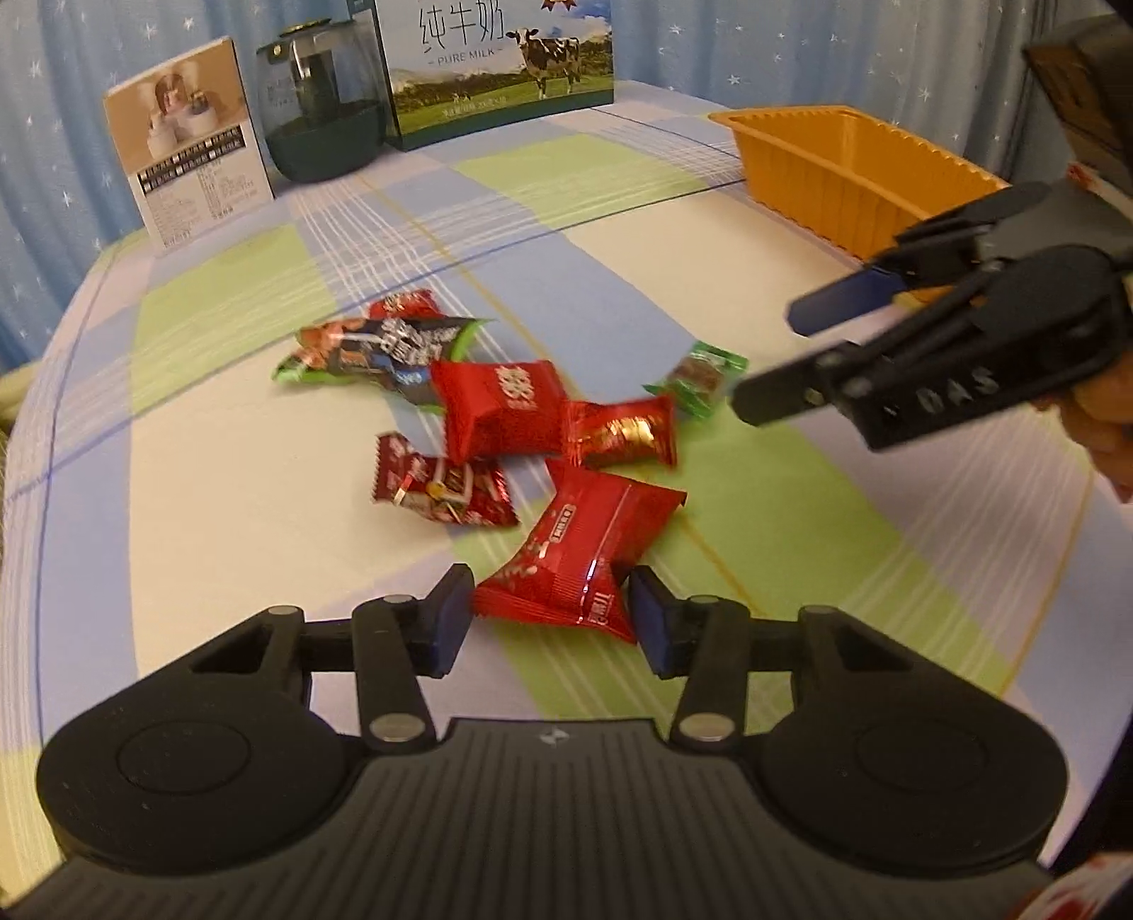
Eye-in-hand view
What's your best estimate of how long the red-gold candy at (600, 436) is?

roughly 4.2 cm

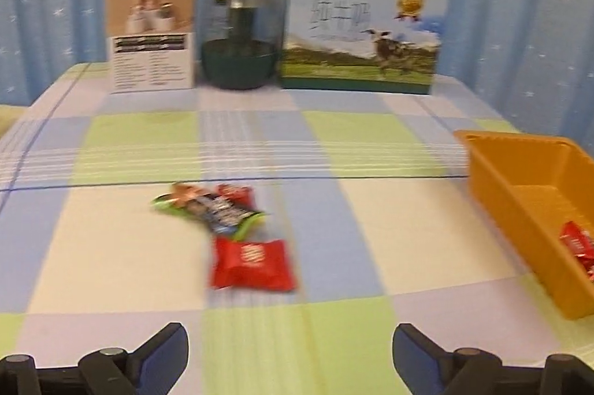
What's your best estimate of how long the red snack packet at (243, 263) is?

roughly 5.8 cm

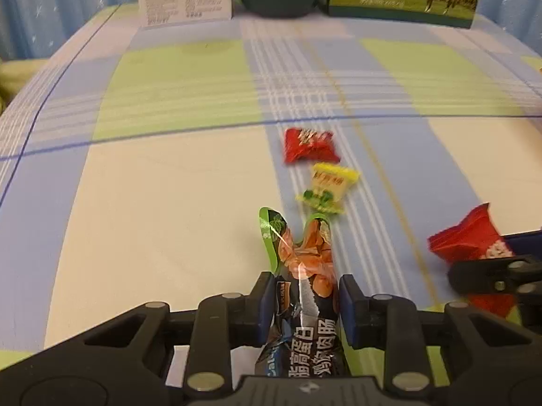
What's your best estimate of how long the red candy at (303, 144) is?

roughly 3.5 cm

